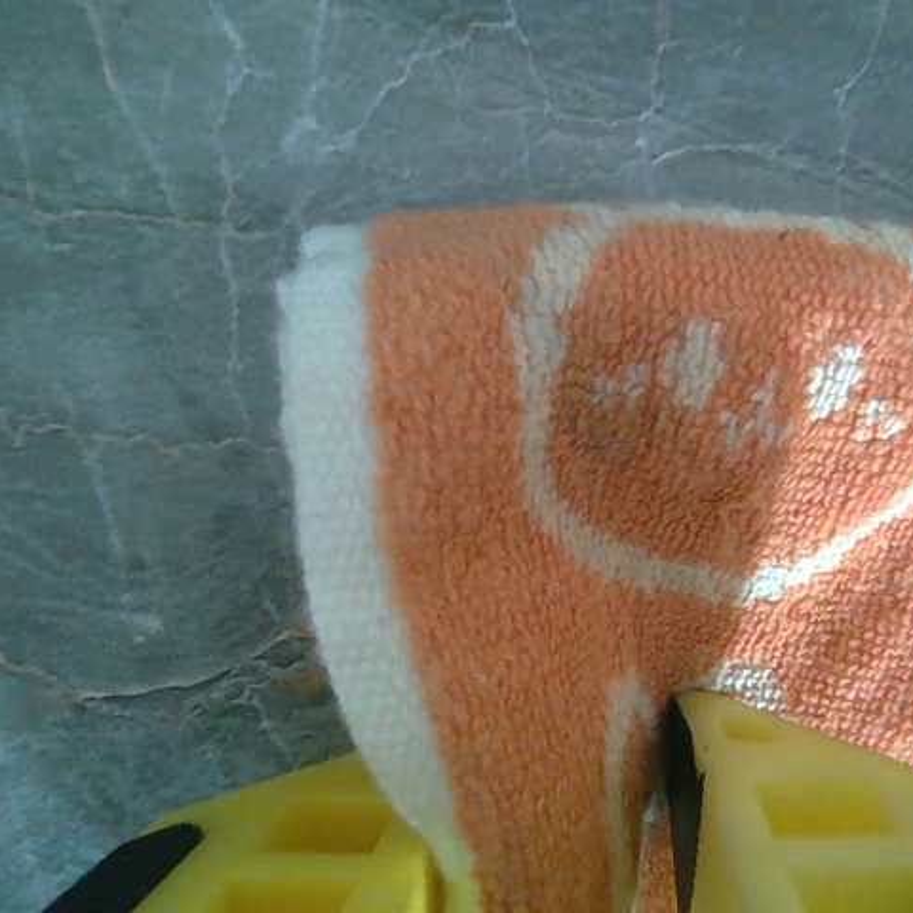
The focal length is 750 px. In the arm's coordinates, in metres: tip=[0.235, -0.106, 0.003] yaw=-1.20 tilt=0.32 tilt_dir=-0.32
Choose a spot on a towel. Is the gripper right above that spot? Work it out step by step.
Towel: at (837, 474)
Going straight down, the gripper lands at: (574, 735)
Offset right in the picture ~ 0.029 m
Offset up in the picture ~ 0.034 m
Picture right, in the arm's axes = (cos(yaw), sin(yaw)) = (cos(-1.20), sin(-1.20)) = (0.362, -0.932)
Picture up, in the arm's axes = (-sin(yaw), cos(yaw)) = (0.932, 0.362)
Move = offset right * picture right + offset up * picture up = 0.029 * (0.362, -0.932) + 0.034 * (0.932, 0.362) = (0.042, -0.015) m
Goal = tip + move = (0.235, -0.106) + (0.042, -0.015) = (0.277, -0.121) m
Length of the move = sqrt(0.042**2 + (-0.015)**2) = 0.045 m
Lined up (within 0.02 m)? 0.045 >= 0.02, so no
